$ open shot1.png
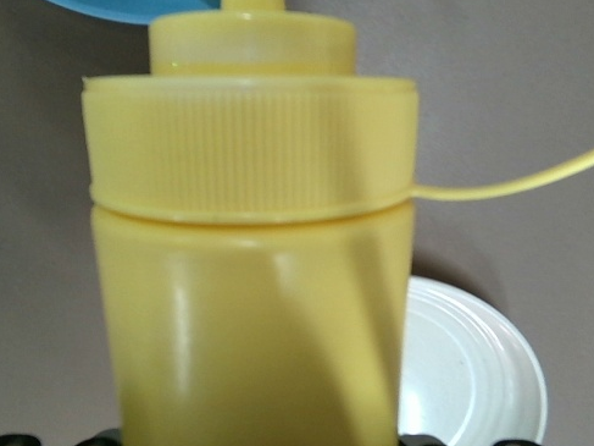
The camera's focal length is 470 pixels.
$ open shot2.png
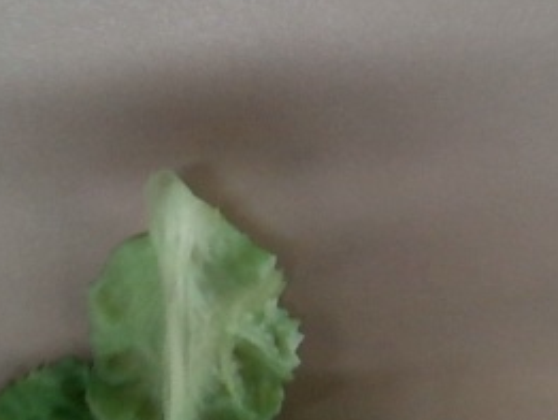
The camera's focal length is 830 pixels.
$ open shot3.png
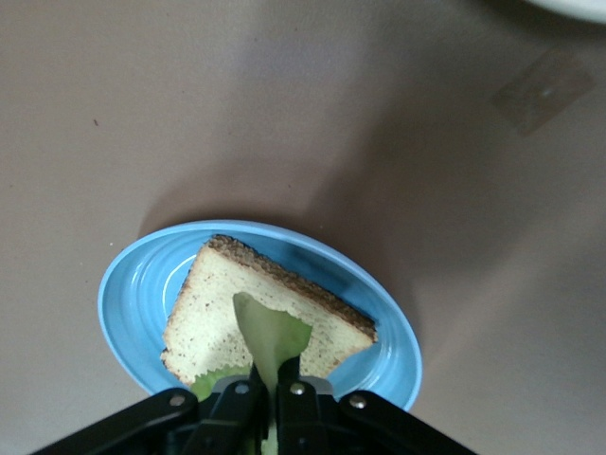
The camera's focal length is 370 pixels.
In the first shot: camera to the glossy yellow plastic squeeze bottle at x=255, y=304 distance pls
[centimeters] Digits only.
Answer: 6.9
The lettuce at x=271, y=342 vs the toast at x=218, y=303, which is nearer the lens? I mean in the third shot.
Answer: lettuce
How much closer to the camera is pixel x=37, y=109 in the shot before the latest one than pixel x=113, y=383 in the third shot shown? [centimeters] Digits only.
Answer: 8.9
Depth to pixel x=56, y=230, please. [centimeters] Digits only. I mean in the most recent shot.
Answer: 23.2
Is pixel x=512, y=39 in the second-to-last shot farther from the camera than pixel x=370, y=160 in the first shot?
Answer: Yes.
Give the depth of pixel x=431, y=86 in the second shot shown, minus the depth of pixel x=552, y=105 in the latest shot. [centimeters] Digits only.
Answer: 9.5
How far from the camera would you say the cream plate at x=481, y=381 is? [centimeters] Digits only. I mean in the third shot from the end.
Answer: 26.0
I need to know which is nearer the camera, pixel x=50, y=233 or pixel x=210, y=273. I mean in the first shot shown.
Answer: pixel x=210, y=273
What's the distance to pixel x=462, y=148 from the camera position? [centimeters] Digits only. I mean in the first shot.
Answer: 21.9
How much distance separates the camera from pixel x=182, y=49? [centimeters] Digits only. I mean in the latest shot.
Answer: 15.8
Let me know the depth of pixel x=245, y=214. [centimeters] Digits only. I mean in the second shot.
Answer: 24.1
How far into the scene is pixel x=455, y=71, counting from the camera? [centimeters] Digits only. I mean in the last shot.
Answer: 14.1
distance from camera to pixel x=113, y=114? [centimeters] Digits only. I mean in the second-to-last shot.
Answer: 23.1
